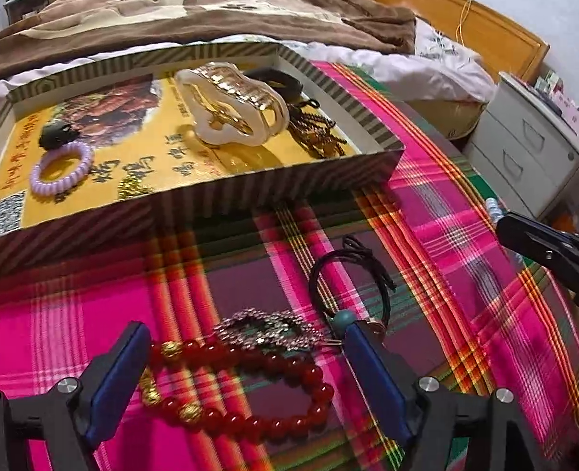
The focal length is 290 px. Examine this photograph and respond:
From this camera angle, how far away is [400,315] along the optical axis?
0.513 ft

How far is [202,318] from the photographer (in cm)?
13.3

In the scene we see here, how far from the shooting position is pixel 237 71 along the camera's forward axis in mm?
190

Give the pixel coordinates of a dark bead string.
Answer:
(316,133)

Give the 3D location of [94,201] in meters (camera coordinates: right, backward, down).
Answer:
(-0.121, -0.154, -0.022)

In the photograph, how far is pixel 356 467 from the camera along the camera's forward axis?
0.334ft

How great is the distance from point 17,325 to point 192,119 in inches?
7.84

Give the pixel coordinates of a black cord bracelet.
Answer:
(349, 283)

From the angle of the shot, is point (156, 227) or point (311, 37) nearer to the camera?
point (156, 227)

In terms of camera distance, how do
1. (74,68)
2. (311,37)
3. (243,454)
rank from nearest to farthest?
1. (243,454)
2. (74,68)
3. (311,37)

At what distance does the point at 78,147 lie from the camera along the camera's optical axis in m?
0.169

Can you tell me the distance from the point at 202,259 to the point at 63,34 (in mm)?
846

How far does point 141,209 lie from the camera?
0.431 ft

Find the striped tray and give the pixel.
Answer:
(168, 215)

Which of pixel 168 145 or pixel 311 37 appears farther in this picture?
pixel 311 37

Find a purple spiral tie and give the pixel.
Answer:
[62, 167]

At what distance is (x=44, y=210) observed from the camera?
0.464ft

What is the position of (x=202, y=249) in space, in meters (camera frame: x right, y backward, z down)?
(-0.047, -0.156, 0.007)

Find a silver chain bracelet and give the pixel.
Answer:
(268, 333)

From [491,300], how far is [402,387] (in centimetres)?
15.8

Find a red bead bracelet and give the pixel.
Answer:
[254,407]

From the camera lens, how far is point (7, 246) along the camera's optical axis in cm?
10.0

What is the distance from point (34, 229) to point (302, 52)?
0.613 metres
